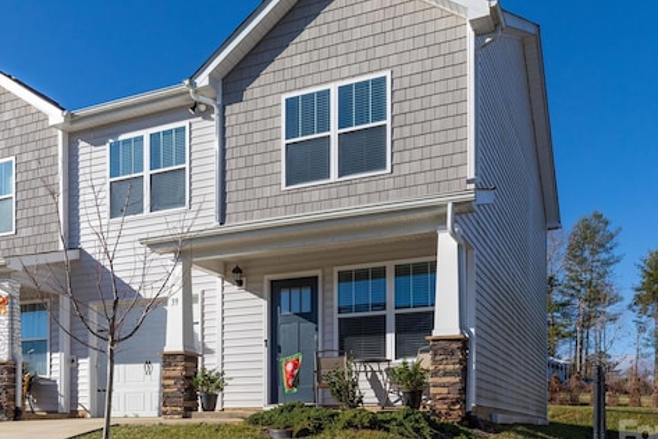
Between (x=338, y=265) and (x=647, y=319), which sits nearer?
(x=338, y=265)

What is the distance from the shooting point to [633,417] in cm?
2239

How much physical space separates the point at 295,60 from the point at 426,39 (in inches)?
89.1

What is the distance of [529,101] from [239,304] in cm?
890

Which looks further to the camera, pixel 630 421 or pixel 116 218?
pixel 630 421

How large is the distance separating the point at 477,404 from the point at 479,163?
3.41 metres

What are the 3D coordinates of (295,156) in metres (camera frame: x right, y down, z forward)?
(-0.54, -1.01, 11.76)

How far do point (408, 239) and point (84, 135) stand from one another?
7.09 meters

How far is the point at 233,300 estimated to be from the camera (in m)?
12.6

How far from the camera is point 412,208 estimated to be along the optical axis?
387 inches

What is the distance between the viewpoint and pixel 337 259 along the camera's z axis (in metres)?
11.8

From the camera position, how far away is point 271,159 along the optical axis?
470 inches

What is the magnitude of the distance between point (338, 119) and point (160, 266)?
14.1 ft

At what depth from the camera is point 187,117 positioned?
513 inches

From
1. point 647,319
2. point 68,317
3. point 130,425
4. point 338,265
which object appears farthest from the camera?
point 647,319

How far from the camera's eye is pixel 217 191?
1231 cm

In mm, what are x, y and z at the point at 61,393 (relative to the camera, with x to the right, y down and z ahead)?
(-5038, 3277, 13805)

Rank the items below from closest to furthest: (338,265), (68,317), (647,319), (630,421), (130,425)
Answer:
(130,425) → (338,265) → (68,317) → (630,421) → (647,319)

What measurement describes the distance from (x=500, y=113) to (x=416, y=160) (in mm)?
2776

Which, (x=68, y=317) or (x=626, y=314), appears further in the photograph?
(x=626, y=314)

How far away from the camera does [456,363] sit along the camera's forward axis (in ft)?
30.7

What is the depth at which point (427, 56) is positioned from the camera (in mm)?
10859

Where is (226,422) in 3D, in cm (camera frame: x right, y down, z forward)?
(-139, 273, 989)
